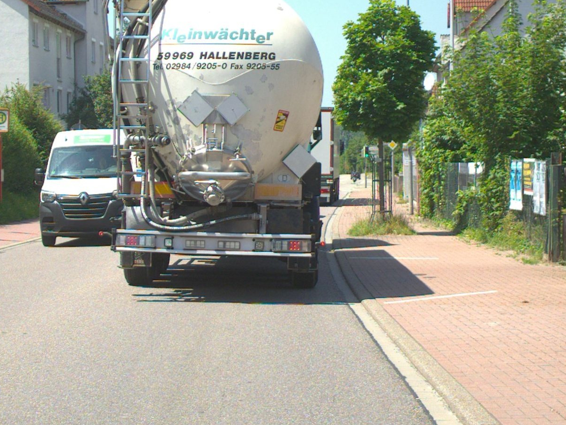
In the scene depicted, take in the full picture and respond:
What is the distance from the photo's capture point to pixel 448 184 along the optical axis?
40967 millimetres

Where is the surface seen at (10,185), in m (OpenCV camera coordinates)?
(-7.71, -0.77, 45.20)

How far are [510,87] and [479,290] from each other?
1197 centimetres

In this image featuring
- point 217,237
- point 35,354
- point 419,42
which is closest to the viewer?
point 35,354

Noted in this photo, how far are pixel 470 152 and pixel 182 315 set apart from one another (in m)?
23.7

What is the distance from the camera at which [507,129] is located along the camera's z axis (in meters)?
30.3

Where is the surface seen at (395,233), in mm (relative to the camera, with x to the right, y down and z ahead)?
(2451, 459, 35181)

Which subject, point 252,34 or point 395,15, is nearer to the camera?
point 252,34

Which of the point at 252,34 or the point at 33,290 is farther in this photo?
the point at 33,290

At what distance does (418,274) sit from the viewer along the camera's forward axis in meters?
23.6

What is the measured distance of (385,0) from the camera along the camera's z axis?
3499 centimetres

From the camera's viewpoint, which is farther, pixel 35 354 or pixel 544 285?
pixel 544 285

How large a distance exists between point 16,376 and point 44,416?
190 cm

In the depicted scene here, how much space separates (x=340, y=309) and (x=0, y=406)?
8.07 meters

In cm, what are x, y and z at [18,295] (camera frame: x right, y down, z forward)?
(-328, 102, 1978)

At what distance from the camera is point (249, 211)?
18.7 metres

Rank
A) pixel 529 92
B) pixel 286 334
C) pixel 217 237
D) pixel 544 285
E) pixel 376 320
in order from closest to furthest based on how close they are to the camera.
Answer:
pixel 286 334 → pixel 376 320 → pixel 217 237 → pixel 544 285 → pixel 529 92

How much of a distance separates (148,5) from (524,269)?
791cm

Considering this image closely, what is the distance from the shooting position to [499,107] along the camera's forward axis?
30.1 meters

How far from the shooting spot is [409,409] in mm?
10388

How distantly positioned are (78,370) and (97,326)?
3.38 metres

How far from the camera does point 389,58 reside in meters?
34.9

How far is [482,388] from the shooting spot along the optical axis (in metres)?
11.3
